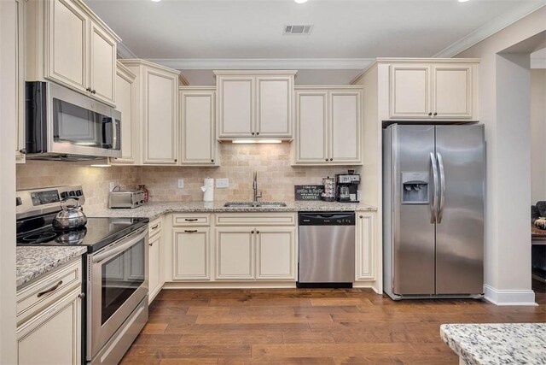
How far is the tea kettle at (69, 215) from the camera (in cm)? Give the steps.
Endpoints: (69, 196), (69, 230)
Real size ≈ 22.8 cm
Apparent size = 230 − 196 = 34 px
Focal length ≈ 300 px
Distance = focal length × real size / apparent size = 300 × 22.8 / 34 = 201.2 cm
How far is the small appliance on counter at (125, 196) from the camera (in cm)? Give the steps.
Endpoints: (108, 196), (146, 196)
Real size ≈ 39.9 cm
Apparent size = 146 − 108 = 38 px
Distance = focal length × real size / apparent size = 300 × 39.9 / 38 = 315.0 cm
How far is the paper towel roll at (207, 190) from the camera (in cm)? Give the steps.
Endpoints: (207, 177), (207, 202)
Real size ≈ 31.1 cm
Apparent size = 202 − 177 = 25 px
Distance = focal length × real size / apparent size = 300 × 31.1 / 25 = 373.2 cm
